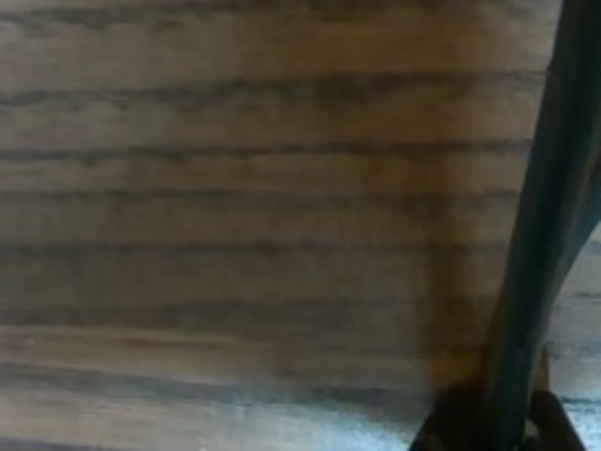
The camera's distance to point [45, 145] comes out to 4 inches.
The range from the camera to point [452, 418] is 3 inches.
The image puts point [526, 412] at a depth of 3 inches.
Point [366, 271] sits 4 inches from the camera.
